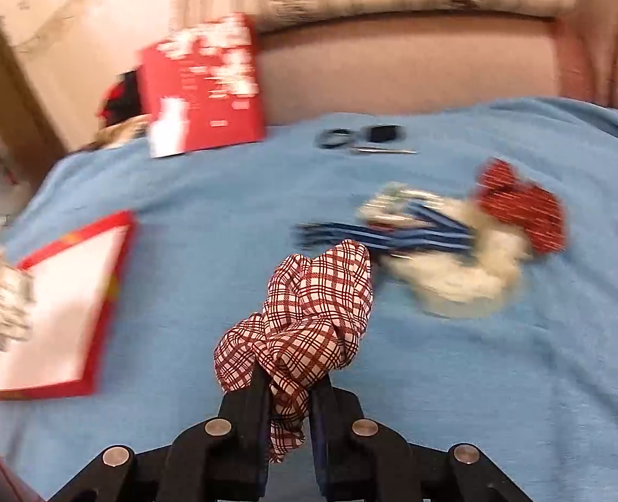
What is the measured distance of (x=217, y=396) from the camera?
8.85 inches

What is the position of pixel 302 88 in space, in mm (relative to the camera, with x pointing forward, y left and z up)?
(559, 8, 298)

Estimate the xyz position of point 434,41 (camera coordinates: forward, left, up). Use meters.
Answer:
(0.448, -0.215, 0.352)

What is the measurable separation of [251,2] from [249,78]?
0.500ft

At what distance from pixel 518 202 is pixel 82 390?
16.05 inches

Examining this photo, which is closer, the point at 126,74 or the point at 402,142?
the point at 402,142

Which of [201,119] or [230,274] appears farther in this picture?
[201,119]

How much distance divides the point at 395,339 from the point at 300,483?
120 mm

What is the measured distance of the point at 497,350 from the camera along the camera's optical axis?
0.657 feet

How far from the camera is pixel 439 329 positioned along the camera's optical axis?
226 mm

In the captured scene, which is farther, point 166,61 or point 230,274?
point 166,61

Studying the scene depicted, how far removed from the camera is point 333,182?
1.242 ft

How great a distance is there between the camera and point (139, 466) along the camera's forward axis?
5.9cm

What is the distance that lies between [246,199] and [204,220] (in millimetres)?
58

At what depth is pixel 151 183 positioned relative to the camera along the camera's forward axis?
522mm

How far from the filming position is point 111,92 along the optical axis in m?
0.848

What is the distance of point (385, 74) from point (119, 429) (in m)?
0.611

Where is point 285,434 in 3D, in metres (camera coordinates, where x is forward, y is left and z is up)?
(0.103, 0.007, -0.064)

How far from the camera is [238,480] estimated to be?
5.9 cm

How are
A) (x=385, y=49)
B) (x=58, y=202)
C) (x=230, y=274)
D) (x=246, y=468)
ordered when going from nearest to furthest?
(x=246, y=468)
(x=230, y=274)
(x=385, y=49)
(x=58, y=202)

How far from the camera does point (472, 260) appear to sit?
0.246 metres

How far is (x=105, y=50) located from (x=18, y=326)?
1082 millimetres

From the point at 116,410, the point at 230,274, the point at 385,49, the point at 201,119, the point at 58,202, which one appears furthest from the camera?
the point at 58,202
